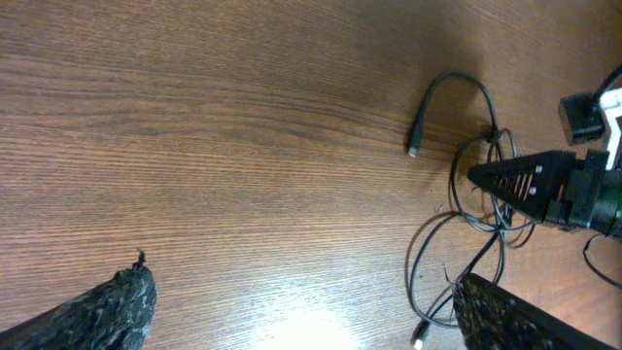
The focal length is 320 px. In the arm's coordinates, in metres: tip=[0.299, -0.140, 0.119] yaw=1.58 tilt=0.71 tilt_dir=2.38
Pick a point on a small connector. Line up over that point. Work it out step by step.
Small connector: pixel (420, 334)
Where the gripper would land: (206, 231)
Offset right in the picture: about 0.217 m
Offset up in the picture: about -0.121 m
Picture right, in the arm's axes = (cos(yaw), sin(yaw)) = (cos(1.58), sin(1.58)) = (-0.009, 1.000)
Picture up, in the arm's axes = (-sin(yaw), cos(yaw)) = (-1.000, -0.009)
Move = offset right * picture right + offset up * picture up = 0.217 * (-0.009, 1.000) + (-0.121) * (-1.000, -0.009) = (0.119, 0.218) m
Goal = tip + move = (0.299, -0.140) + (0.119, 0.218) = (0.418, 0.078) m
Distance to move = sqrt(0.119^2 + 0.218^2) = 0.248 m
Already lined up (within 0.02 m)? 0.248 >= 0.02, so no
